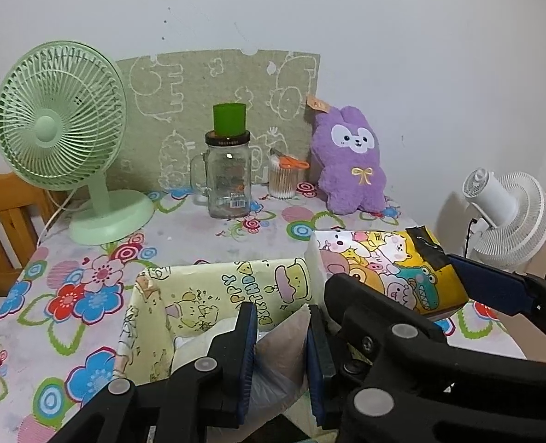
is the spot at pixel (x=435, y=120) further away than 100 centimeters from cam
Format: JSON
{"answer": false}
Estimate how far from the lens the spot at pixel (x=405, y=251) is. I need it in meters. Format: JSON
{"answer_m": 0.128}
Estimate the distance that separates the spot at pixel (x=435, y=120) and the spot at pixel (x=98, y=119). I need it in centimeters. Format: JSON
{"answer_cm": 71.1}
